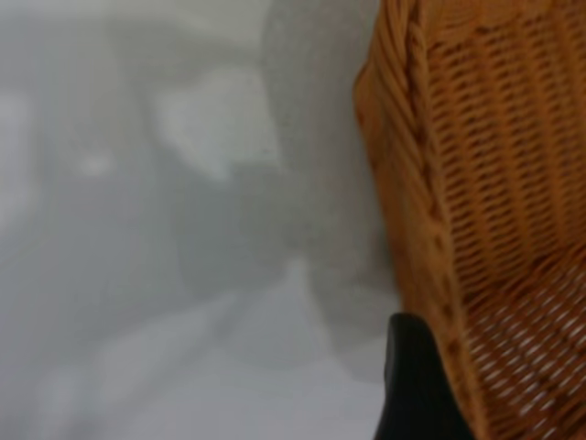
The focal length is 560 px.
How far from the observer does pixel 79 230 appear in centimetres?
23.3

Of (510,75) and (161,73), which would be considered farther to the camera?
(510,75)

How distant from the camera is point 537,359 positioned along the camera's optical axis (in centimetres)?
26.1

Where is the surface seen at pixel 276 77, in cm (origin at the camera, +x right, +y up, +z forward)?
(-1.0, 6.6, 25.0)

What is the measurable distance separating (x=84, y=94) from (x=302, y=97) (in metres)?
0.09

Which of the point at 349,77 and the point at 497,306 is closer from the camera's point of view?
the point at 349,77

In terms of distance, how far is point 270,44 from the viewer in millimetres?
247

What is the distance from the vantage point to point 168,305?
25.1 cm

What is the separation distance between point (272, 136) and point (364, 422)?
160 mm

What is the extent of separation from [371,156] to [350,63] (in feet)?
0.14

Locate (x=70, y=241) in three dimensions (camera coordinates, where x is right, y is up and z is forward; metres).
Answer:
(-0.094, -0.006, 0.232)

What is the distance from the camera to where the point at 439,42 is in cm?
26.0

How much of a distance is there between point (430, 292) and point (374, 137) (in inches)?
3.31

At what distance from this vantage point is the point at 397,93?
168 millimetres

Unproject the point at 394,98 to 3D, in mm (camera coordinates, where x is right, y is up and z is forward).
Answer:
(29, 39, 169)

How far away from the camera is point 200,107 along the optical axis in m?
0.24

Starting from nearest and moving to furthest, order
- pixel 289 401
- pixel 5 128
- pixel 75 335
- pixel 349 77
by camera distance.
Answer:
pixel 5 128 < pixel 75 335 < pixel 349 77 < pixel 289 401

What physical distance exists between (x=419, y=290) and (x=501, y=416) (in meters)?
0.09

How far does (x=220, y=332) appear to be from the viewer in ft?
0.86

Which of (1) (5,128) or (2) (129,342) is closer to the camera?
(1) (5,128)

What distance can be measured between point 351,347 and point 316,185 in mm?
87

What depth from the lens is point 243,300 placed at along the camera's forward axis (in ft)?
0.86

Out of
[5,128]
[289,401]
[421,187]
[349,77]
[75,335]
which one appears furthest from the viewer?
[289,401]
